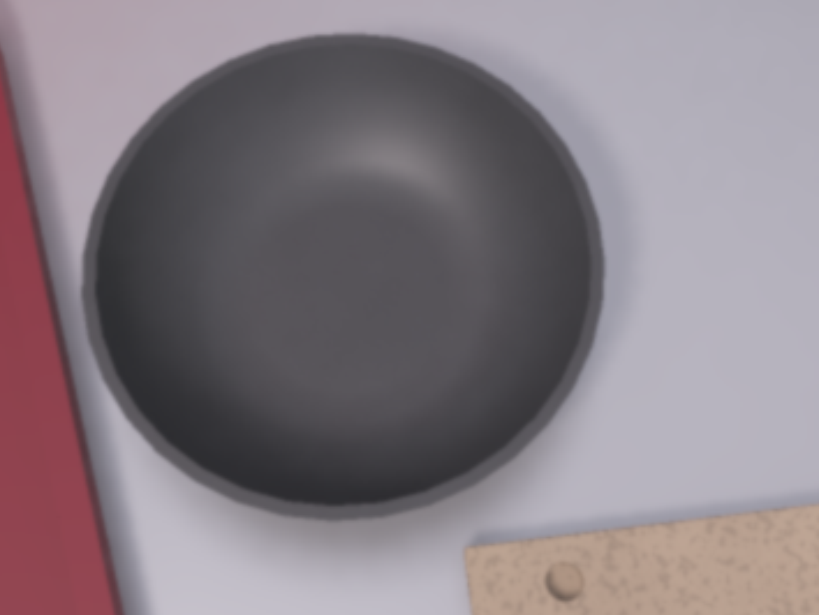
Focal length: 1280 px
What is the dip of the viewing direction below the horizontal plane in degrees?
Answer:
70
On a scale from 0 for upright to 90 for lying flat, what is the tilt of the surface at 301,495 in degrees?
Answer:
32
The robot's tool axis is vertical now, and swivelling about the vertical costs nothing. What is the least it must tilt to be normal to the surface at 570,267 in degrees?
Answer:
59
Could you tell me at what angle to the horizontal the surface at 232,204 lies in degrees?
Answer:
32
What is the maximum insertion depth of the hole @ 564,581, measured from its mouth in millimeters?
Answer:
4
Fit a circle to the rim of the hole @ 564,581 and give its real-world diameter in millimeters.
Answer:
8
